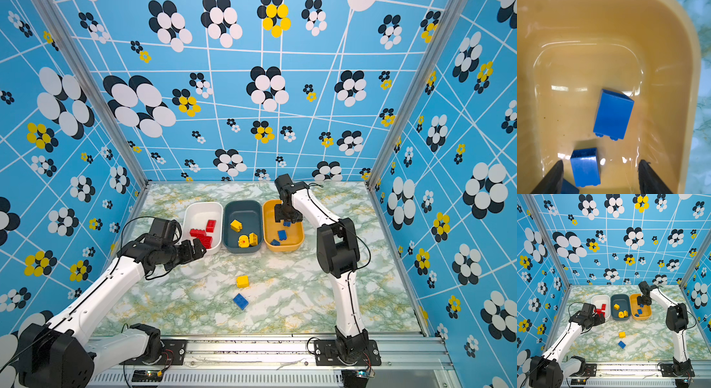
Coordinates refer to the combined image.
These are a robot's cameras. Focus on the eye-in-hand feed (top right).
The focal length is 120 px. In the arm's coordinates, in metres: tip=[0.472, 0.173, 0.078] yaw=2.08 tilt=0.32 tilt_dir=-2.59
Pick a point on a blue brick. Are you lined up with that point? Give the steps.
Blue brick: pixel (585, 166)
Going straight down, the gripper lands at: (599, 134)
Gap right in the image ≈ -0.016 m
Gap up in the image ≈ -0.031 m
Image right, in the arm's axes = (cos(yaw), sin(yaw)) = (cos(2.08), sin(2.08)) = (-0.487, 0.873)
Image up, in the arm's axes = (-sin(yaw), cos(yaw)) = (-0.873, -0.487)
Move = gap right · image right + gap up · image up = -0.016 · (-0.487, 0.873) + (-0.031) · (-0.873, -0.487) = (0.035, 0.001) m
Target = tip + move = (0.472, 0.173) + (0.035, 0.001) = (0.507, 0.174) m
Distance to move = √(0.035² + 0.001²) = 0.035 m
Lined up (within 0.02 m)? 0.035 ≥ 0.02, so no
